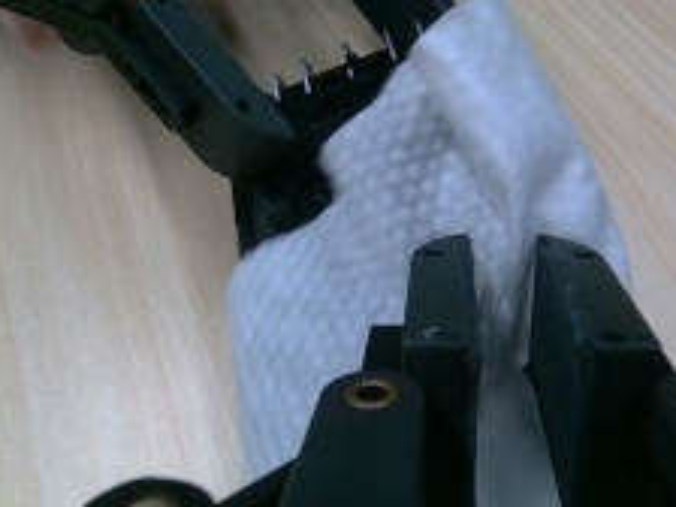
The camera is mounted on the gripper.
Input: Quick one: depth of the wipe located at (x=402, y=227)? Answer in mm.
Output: 114 millimeters
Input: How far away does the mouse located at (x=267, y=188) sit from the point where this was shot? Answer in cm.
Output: 14.0 centimeters
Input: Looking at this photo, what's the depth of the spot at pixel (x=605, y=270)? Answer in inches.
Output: 3.3 inches
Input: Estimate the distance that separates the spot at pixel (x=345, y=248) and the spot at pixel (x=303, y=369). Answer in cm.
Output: 2.2 centimeters
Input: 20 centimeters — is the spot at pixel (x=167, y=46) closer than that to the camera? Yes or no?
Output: yes
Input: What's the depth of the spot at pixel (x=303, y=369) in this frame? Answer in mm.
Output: 115 millimeters
